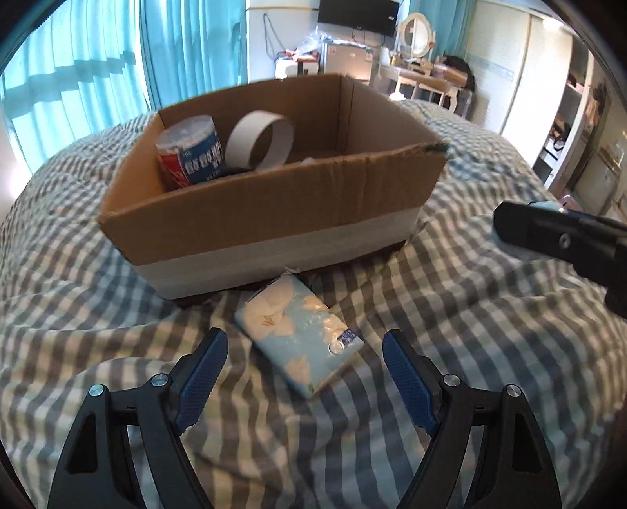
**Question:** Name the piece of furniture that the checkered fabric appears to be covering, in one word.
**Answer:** Bed

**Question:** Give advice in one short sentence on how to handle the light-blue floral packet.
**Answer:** Grip it gently by its sides so the soft packet isn't crushed.

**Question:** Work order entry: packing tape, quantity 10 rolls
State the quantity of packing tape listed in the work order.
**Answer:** 10 rolls

**Question:** Of the red-and-blue can @ (194, 154) and the light-blue tissue pack @ (299, 338), which sits deeper in the scene?
**Answer:** red-and-blue can

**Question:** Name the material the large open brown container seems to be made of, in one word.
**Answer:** Cardboard

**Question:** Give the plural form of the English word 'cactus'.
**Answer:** Cacti or cactuses

